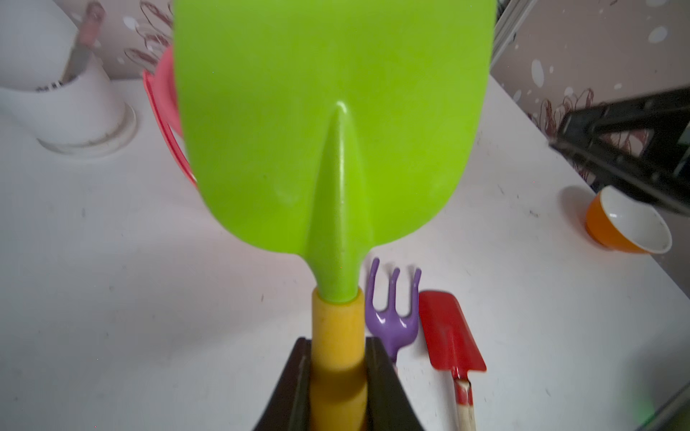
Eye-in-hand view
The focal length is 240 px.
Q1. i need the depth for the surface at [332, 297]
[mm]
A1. 70 mm

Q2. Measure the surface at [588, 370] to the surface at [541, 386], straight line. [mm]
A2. 82 mm

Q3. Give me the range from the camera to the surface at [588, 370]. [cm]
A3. 32.7 cm

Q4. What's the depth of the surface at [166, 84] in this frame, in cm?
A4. 19.9 cm

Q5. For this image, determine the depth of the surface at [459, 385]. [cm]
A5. 26.6 cm

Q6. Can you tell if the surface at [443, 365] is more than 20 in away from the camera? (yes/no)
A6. no

